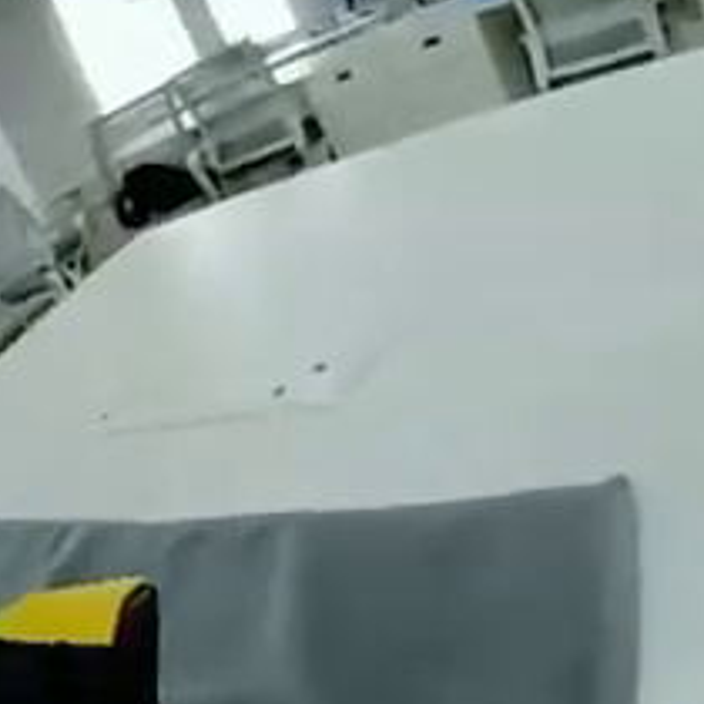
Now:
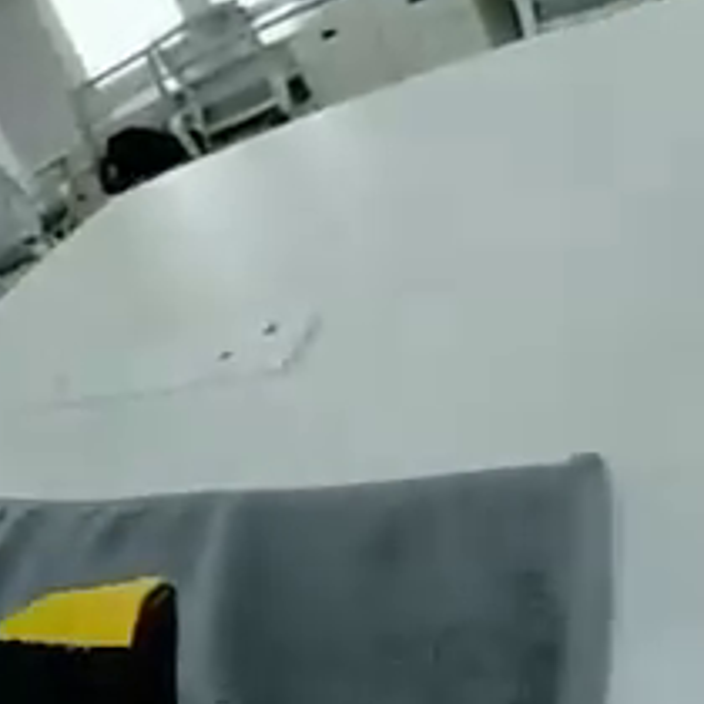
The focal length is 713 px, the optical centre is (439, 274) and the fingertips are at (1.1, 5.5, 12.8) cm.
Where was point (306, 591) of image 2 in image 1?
[366, 606]
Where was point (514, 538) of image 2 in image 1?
[551, 552]
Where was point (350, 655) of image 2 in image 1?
[404, 665]
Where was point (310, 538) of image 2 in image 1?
[368, 555]
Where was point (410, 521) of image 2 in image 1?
[458, 539]
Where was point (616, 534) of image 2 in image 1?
[643, 547]
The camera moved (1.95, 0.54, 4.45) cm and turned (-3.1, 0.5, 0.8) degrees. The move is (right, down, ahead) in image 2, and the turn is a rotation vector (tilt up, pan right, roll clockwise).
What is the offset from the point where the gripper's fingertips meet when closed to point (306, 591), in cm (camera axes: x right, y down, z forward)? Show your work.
Same point in image 1: (366, 606)
Lens distortion: too large to triangulate
Estimated depth ≈ 24.4 cm
Right of the camera ≈ -5.0 cm
Down from the camera ≈ 11.9 cm
From the fingertips = (right, down, depth) - fingertips = (-5.0, 11.9, 24.4) - (1.1, 5.5, 12.8) = (-6.1, 6.4, 11.6) cm
Would the fingertips close on that exact spot? no
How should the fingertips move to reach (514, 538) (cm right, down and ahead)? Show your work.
Same point in image 1: (551, 552)
Lens distortion: too large to triangulate
Estimated depth ≈ 23.2 cm
Right of the camera ≈ 2.6 cm
Down from the camera ≈ 9.1 cm
From the fingertips = (right, down, depth) - fingertips = (2.6, 9.1, 23.2) - (1.1, 5.5, 12.8) = (1.5, 3.6, 10.4) cm
Would the fingertips close on that exact spot? no
